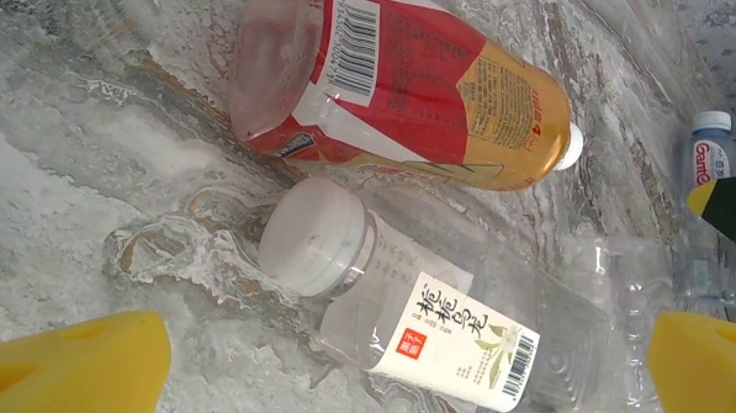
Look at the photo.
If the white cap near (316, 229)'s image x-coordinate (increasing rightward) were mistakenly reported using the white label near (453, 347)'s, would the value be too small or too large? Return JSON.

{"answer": "too large"}

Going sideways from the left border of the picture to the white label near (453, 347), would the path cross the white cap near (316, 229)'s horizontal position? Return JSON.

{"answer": "yes"}

